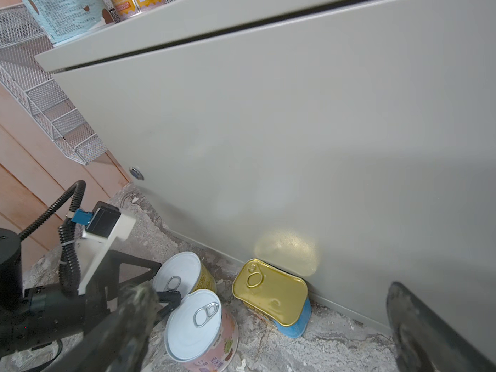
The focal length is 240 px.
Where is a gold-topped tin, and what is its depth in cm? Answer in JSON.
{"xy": [271, 293], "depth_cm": 30.5}
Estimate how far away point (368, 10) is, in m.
0.10
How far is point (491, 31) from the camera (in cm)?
8.6
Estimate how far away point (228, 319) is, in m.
0.31
